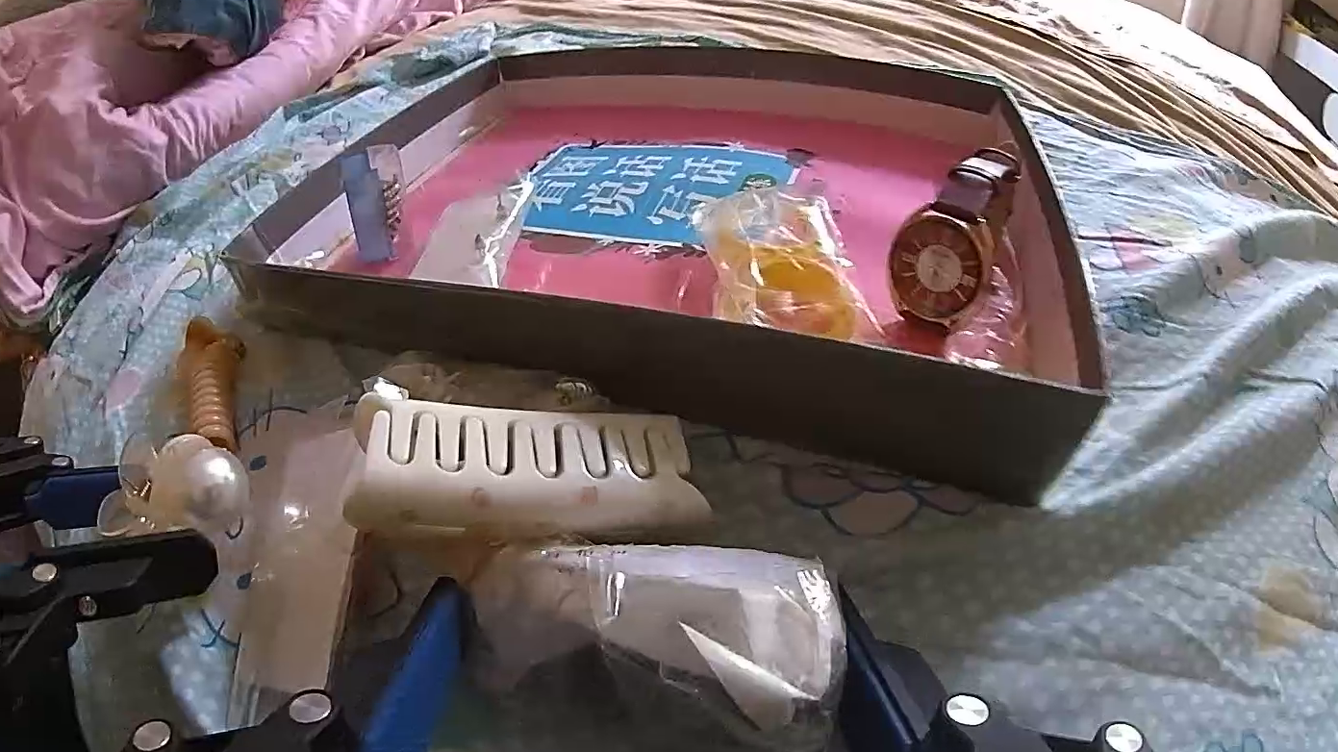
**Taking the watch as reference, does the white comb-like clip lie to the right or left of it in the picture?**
left

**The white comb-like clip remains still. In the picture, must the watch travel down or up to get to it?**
down

